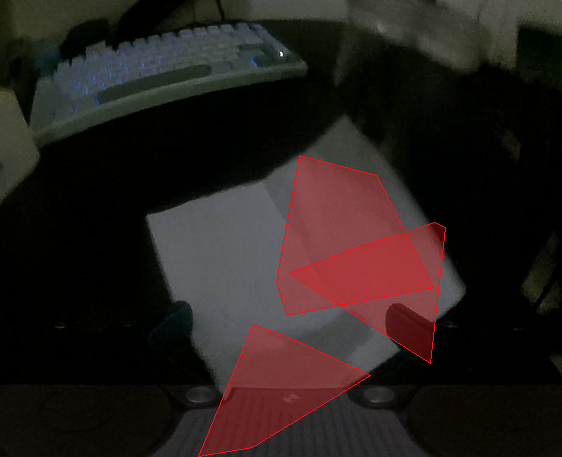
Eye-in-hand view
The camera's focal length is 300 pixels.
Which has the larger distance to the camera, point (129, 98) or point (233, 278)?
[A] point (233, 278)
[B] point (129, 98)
B
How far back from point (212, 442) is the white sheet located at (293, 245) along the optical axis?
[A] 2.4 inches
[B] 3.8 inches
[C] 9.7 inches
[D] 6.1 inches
D
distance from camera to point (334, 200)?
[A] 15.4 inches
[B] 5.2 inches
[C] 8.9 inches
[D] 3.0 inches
C
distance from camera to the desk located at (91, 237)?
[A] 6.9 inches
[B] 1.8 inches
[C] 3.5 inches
A
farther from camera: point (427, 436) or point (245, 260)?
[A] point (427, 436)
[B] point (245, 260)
B
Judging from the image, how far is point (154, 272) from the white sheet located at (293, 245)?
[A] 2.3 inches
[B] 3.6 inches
B
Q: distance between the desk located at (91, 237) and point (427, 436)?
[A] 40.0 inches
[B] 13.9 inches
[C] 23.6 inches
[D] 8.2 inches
D
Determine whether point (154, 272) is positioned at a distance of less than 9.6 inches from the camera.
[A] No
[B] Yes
B
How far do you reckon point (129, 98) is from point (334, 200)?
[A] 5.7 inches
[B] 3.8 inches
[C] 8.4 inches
C
